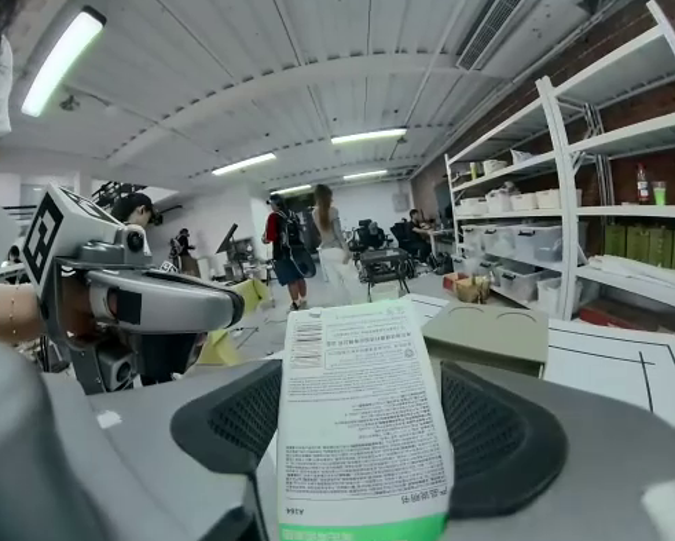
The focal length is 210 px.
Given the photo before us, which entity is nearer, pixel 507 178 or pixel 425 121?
pixel 507 178

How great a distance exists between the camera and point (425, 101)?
2466 millimetres

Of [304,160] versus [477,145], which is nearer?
[477,145]

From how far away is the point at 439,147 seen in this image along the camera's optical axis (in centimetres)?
391.8

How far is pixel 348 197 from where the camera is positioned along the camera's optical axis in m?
5.284

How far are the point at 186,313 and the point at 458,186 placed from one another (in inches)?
127.28

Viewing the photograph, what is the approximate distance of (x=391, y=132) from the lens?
2845 millimetres

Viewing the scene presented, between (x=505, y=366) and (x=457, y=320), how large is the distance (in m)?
0.144

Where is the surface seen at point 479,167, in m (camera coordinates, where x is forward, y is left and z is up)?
(2.187, -1.857, 1.363)

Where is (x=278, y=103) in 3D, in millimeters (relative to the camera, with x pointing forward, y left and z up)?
(2279, 843, 2198)

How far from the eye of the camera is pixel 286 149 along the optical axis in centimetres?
378.3

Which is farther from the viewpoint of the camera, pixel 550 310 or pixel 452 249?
pixel 452 249

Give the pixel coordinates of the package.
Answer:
(362, 431)

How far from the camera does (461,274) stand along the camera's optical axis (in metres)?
2.599

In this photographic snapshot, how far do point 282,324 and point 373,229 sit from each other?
8.317 feet

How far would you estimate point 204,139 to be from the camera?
2.715 m

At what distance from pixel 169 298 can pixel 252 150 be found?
4463 mm

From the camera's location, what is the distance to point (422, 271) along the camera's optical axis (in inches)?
148.15
